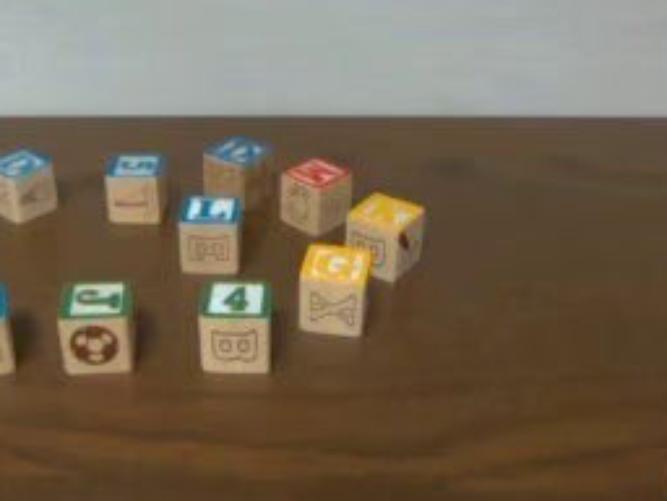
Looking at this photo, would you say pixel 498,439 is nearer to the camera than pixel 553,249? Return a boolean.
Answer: True
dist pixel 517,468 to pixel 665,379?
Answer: About 9.3cm
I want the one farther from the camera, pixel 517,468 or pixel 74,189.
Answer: Pixel 74,189
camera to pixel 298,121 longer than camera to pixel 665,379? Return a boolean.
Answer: True
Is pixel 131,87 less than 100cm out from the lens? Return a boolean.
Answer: True
